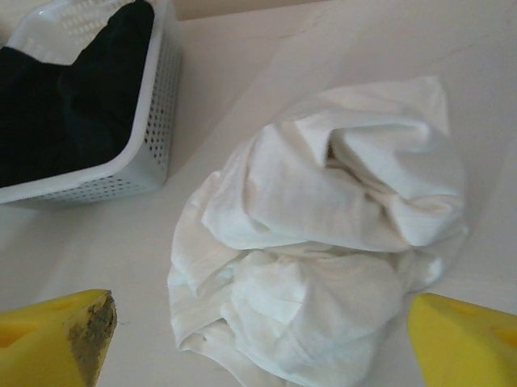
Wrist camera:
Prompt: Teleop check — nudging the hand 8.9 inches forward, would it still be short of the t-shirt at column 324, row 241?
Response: no

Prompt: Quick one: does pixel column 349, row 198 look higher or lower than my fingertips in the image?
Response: higher

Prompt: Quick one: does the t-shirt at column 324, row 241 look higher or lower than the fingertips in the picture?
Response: higher

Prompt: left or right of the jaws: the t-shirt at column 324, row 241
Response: right

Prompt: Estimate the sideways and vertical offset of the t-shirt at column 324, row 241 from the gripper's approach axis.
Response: 1.7 inches to the right, 2.0 inches down

